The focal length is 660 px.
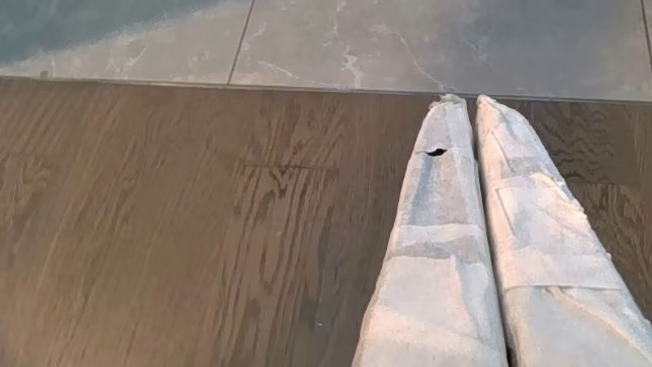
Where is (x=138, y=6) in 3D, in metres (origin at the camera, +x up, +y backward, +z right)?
(0.284, -1.092, -0.297)

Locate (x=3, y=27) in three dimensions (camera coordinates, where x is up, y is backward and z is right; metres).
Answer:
(0.247, -1.100, -0.504)

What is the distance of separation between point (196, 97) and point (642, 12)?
2.234 feet

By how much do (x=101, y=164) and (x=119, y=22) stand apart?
27.0 centimetres

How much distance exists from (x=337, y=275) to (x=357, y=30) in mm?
400

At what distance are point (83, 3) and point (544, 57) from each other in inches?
29.00

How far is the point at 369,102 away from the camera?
0.930 meters

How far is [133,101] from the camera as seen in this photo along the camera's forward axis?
0.985m

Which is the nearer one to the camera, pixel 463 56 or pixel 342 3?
pixel 463 56

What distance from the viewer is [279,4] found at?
105.3 centimetres

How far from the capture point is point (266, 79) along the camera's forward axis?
0.975 m

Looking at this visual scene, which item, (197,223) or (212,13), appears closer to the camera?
(197,223)

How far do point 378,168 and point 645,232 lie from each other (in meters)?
0.346

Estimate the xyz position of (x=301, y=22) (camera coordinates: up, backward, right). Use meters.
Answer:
(0.249, -1.029, -0.037)

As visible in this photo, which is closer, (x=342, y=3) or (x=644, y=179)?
(x=644, y=179)

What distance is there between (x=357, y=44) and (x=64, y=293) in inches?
20.22

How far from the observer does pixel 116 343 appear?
2.614 feet

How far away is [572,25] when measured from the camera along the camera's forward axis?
0.952 meters

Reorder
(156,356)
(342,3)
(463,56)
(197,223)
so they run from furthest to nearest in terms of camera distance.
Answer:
(342,3), (463,56), (197,223), (156,356)

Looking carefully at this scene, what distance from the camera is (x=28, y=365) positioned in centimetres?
79.8

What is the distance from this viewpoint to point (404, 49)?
97.1 centimetres

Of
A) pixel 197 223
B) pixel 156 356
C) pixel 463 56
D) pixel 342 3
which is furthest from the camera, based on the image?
pixel 342 3

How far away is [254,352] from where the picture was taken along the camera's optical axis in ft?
2.513
